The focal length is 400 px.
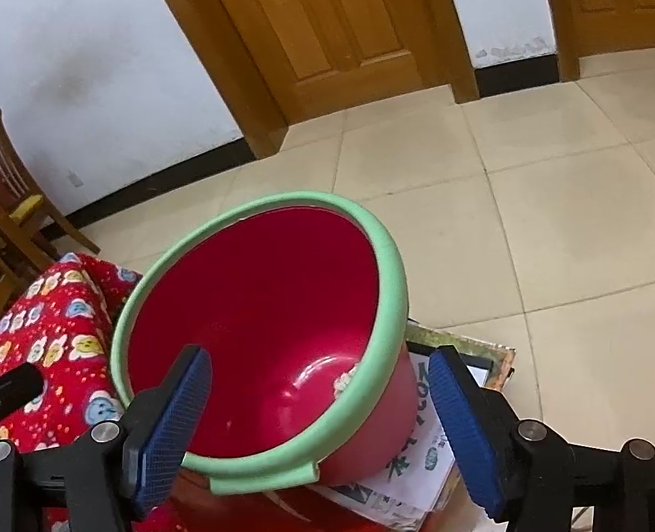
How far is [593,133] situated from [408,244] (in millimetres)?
721

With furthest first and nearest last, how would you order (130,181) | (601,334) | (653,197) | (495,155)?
(130,181) > (495,155) > (653,197) > (601,334)

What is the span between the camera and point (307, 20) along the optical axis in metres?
1.430

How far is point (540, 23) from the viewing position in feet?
3.623

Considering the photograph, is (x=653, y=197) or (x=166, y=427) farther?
(x=653, y=197)

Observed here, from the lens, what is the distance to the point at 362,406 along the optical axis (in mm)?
222

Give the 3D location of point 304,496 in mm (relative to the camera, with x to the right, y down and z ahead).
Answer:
(-27, 279, 426)

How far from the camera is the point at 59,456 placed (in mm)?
70

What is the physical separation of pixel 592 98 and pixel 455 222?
2.593 feet

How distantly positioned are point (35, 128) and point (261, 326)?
211.6cm

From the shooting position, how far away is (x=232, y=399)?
441 mm

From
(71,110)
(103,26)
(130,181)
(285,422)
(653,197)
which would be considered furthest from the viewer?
(130,181)

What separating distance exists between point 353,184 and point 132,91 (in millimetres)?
1109

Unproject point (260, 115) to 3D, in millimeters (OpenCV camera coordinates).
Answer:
(-289, -650, 1626)

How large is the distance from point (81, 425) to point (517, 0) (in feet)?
5.165

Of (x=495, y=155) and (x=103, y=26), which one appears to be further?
(x=103, y=26)

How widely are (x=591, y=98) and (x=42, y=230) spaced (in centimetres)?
306.9

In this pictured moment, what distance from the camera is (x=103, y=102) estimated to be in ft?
5.117

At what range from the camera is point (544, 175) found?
38.86 inches

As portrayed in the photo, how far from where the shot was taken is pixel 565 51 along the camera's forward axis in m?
1.145

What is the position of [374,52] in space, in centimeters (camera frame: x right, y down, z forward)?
(19.9, -89.4, 150.2)

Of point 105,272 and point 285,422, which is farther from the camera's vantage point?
point 105,272

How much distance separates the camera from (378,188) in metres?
1.244
